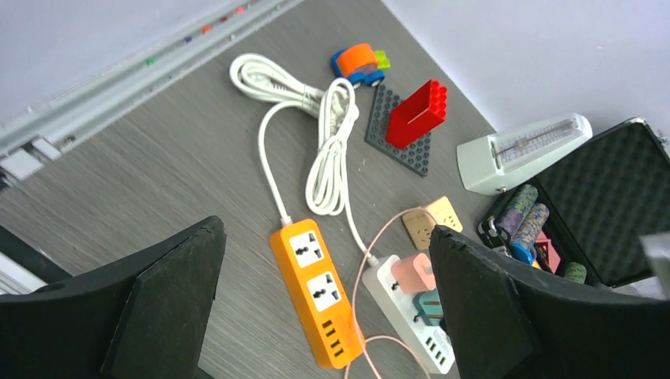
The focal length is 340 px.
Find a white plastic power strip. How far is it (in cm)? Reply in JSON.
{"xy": [427, 339], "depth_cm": 42.6}
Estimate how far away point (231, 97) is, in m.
0.427
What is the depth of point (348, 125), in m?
0.448
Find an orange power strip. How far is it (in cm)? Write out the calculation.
Pixel: (314, 287)
Endpoints: (293, 305), (342, 285)
Size in the image = sqrt((342 - 293)**2 + (305 - 285)**2) = 53 px
Actual size ~ 5.7 cm
Depth = focal length * actual size / size in the image = 340 * 5.7 / 53 = 36.6 cm
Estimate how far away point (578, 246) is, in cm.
71.4
